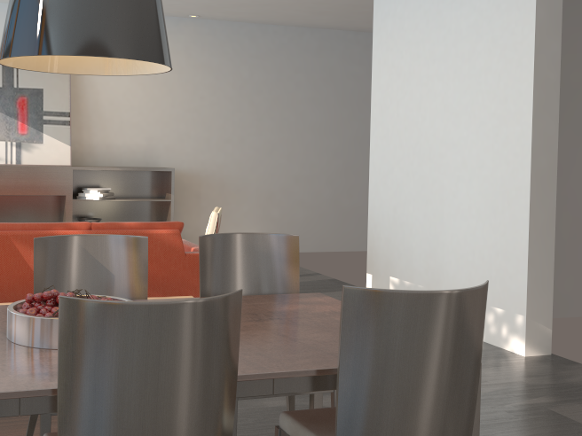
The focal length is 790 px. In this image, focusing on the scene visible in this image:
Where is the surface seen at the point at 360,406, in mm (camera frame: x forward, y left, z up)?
(2212, -189, -517)

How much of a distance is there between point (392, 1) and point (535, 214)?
2.60m

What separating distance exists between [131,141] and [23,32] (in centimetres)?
788

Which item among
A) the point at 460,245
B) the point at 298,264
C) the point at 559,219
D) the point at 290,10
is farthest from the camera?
the point at 290,10

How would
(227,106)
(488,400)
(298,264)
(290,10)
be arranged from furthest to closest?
1. (227,106)
2. (290,10)
3. (488,400)
4. (298,264)

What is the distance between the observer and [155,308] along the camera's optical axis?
1849mm

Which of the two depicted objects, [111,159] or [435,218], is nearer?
[435,218]

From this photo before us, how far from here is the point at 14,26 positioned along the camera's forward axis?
2328 millimetres

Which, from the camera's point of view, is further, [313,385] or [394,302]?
[313,385]

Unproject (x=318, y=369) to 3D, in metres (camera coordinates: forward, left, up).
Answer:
(2.29, -0.08, -0.43)

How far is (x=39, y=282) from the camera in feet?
10.4

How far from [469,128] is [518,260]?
3.62 feet

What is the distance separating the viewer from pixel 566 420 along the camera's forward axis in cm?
420

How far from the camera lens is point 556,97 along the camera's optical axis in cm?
547

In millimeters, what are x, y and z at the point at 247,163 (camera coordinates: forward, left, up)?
(10708, 589, 746)

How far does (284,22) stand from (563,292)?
5397mm

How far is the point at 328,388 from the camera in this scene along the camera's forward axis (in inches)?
91.7

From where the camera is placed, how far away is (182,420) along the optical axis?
1.95 meters

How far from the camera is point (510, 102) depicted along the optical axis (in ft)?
18.4

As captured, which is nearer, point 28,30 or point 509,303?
point 28,30

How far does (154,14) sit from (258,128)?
8307 millimetres

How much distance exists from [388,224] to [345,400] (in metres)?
5.04

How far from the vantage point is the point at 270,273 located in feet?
11.9
